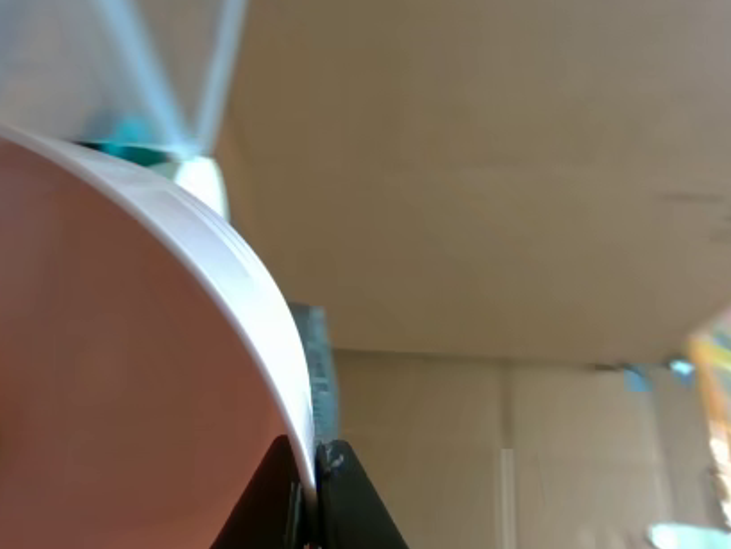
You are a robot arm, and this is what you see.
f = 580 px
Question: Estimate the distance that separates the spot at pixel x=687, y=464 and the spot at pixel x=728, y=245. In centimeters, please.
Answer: 54.8 centimeters.

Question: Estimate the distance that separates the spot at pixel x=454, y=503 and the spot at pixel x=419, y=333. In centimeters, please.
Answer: 33.4 centimeters.

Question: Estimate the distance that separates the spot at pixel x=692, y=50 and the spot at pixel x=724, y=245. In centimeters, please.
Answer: 38.5 centimeters.

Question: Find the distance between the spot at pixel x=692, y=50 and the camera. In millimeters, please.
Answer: 559 millimeters.

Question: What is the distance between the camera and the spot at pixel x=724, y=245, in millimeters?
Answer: 848 millimeters.

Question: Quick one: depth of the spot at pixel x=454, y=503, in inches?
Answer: 45.6 inches.

